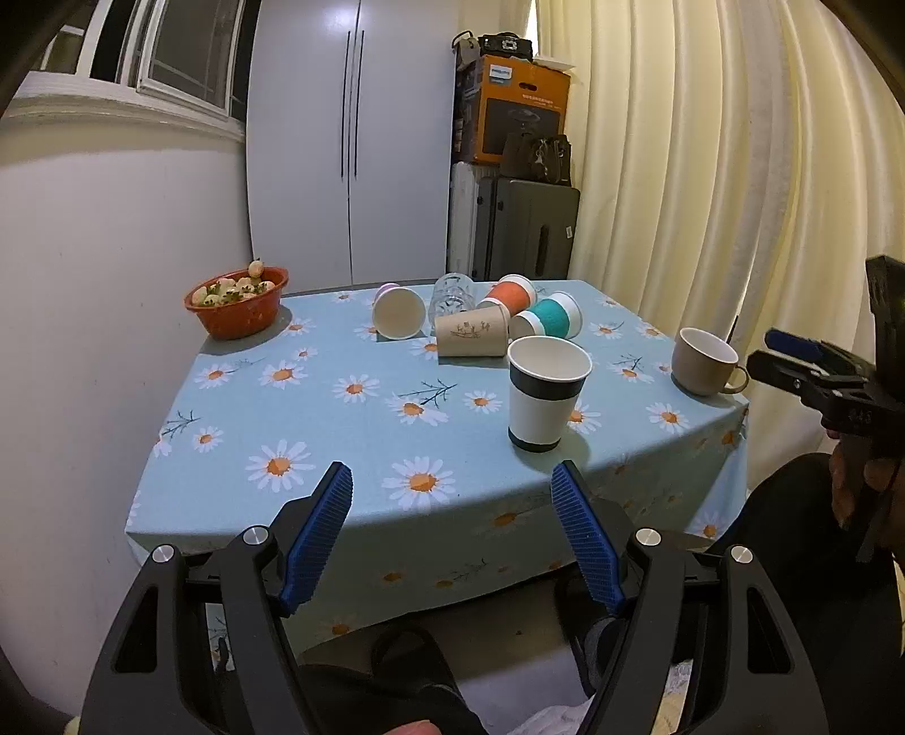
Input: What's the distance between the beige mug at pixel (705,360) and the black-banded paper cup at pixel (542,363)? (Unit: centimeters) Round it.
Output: Approximately 26 cm.
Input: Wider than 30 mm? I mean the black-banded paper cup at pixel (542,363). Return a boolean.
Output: True
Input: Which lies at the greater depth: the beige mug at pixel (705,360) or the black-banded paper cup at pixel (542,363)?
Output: The beige mug.
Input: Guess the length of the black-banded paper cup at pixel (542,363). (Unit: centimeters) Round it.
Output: Approximately 11 cm.
